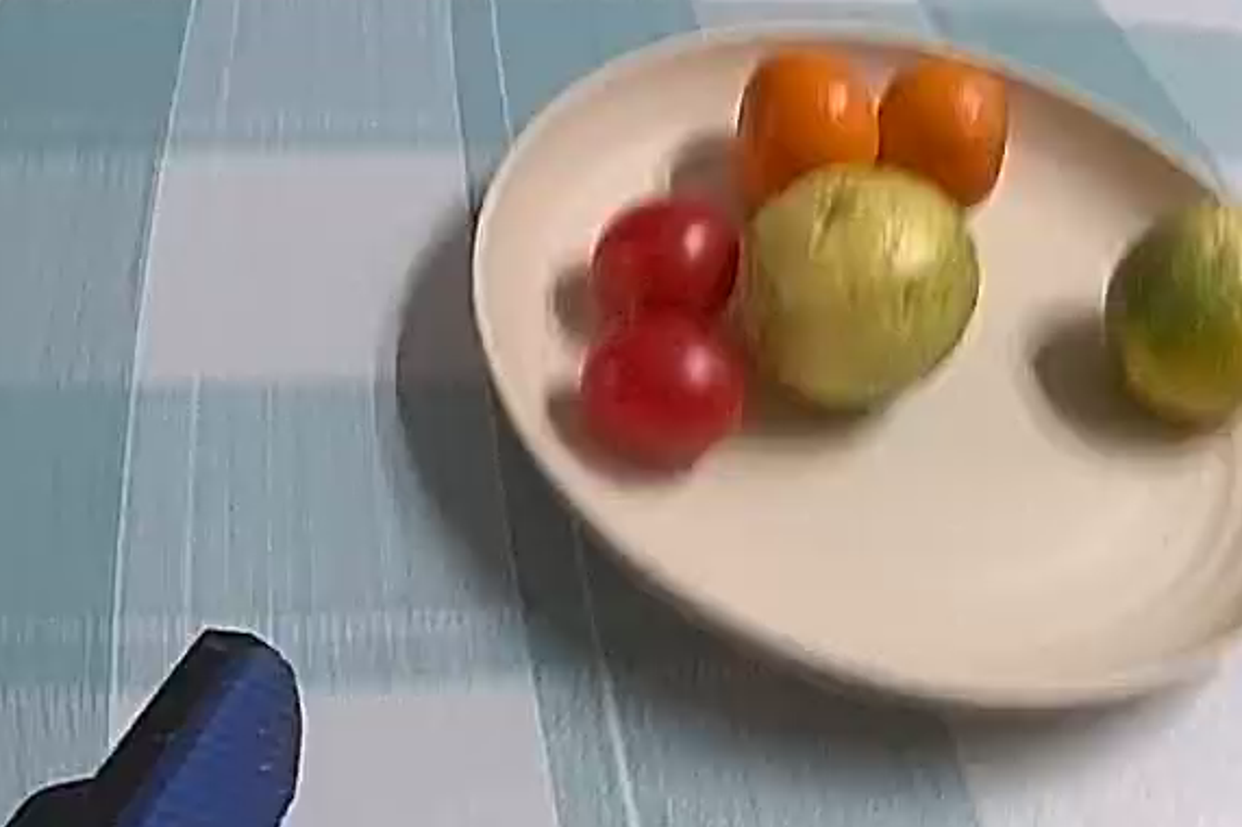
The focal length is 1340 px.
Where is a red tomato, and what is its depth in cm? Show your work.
Location: (662, 386)
Edge pixels: (597, 437), (724, 341)
Apparent span = sqrt((724 - 597)^2 + (437 - 341)^2) = 159 px
Real span ≈ 3.5 cm
Distance = focal length * real span / apparent span = 1340 * 3.5 / 159 = 29.5 cm
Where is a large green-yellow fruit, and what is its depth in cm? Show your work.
Location: (855, 260)
Edge pixels: (860, 166), (860, 408)
Apparent span = 408 - 166 = 242 px
Real span ≈ 5.5 cm
Distance = focal length * real span / apparent span = 1340 * 5.5 / 242 = 30.5 cm
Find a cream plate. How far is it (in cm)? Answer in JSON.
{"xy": [1001, 534], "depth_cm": 30.5}
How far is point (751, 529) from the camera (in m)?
0.29
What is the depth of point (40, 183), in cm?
33.0
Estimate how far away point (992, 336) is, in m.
0.36
